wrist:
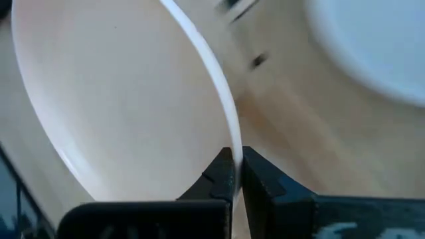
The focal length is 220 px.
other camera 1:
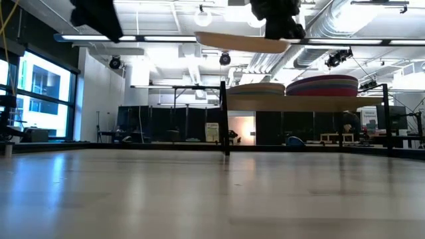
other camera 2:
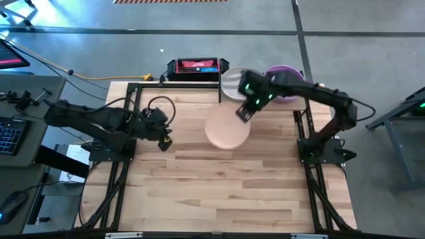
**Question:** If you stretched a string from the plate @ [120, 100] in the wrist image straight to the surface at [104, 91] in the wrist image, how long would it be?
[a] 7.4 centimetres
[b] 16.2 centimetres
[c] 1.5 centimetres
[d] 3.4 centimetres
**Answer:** c

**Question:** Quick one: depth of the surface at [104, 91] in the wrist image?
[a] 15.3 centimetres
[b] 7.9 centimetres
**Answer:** a

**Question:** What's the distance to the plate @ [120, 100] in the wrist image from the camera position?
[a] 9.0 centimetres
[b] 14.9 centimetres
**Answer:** b

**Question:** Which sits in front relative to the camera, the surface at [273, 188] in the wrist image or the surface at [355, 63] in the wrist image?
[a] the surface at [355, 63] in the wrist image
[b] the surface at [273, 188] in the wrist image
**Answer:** b

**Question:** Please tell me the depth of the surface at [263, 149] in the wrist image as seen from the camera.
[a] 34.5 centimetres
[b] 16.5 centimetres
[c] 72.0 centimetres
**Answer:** a

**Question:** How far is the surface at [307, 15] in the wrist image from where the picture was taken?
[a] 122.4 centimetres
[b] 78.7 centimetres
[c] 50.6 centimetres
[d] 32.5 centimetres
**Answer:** d

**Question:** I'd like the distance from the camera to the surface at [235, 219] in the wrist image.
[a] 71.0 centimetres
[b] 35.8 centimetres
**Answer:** b

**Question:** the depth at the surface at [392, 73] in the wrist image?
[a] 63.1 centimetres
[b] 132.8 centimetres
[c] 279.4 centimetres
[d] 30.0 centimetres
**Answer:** d

